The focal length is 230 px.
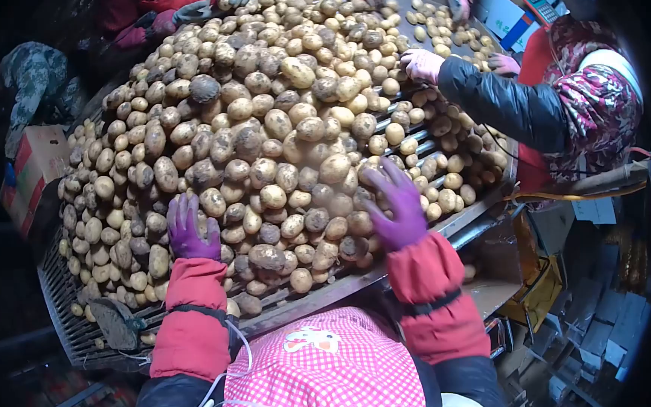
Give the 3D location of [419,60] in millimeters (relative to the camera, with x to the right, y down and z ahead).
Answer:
(211, -316, 411)

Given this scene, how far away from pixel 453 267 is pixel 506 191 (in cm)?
35.3

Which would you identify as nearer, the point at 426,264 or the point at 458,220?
the point at 426,264

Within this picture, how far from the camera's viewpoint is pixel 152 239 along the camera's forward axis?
1.328 feet

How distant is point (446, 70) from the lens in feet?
1.190

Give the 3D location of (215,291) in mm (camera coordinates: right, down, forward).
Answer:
(-195, 156, 361)

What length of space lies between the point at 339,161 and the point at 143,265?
1.755 ft

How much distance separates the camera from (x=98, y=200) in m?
0.349

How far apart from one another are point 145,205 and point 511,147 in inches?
36.68

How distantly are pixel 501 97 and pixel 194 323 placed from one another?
0.638 meters

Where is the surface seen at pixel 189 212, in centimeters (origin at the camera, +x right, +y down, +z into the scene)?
(-24.8, 1.6, 37.2)

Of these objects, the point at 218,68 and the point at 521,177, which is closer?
the point at 218,68

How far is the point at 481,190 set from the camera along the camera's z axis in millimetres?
473

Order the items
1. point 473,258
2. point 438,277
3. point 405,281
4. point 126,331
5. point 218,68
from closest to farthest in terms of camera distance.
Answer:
point 438,277, point 405,281, point 218,68, point 126,331, point 473,258

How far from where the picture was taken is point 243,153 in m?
0.385

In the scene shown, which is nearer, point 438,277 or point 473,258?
point 438,277

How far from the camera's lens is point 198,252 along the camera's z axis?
1.267ft

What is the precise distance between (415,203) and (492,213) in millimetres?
312

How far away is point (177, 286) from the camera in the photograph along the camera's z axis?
0.334 metres

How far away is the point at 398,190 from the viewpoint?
342mm

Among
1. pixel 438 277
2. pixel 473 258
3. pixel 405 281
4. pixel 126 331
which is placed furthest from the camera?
pixel 473 258

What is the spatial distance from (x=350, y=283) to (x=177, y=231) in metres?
0.354

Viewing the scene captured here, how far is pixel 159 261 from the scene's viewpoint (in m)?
0.407
